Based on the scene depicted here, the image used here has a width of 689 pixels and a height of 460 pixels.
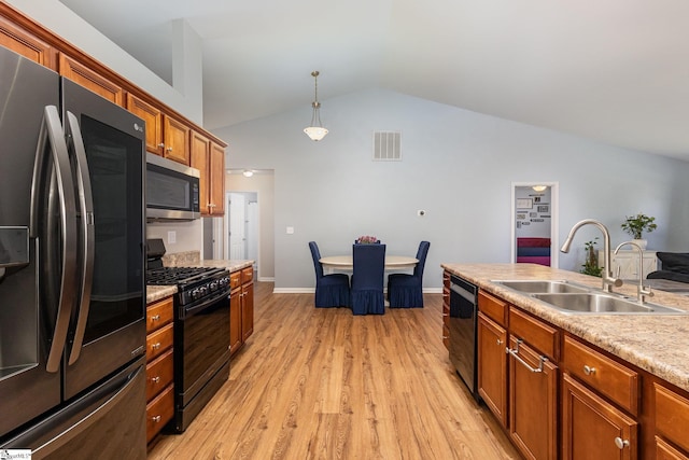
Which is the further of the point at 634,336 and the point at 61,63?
the point at 61,63

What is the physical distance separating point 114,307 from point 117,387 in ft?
0.98

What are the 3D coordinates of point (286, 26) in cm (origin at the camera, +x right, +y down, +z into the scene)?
(-60, -211, 334)

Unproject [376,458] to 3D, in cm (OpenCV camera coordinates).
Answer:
(17, 121, 171)

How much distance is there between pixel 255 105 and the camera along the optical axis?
519 centimetres

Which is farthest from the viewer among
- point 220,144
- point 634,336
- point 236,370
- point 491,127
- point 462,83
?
point 491,127

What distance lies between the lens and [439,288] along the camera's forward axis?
585cm

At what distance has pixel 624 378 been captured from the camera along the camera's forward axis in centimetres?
96

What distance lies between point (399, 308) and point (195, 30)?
13.8 feet

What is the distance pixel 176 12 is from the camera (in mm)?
2795

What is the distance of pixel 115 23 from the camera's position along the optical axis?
2766mm

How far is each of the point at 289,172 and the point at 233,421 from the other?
174 inches

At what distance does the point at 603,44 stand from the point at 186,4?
12.7 feet

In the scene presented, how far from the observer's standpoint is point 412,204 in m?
5.83

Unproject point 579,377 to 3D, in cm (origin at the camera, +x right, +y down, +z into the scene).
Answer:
(86, 54, 118)

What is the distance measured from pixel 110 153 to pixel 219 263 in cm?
207

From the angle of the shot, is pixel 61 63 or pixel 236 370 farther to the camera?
pixel 236 370

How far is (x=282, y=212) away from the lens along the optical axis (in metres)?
5.82

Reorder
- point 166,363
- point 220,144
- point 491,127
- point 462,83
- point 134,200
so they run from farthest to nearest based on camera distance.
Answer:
point 491,127
point 462,83
point 220,144
point 166,363
point 134,200

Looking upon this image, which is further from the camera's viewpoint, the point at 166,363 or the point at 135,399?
the point at 166,363

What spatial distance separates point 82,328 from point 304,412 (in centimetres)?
158

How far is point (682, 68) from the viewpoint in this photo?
3.19 metres

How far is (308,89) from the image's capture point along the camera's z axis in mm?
5164
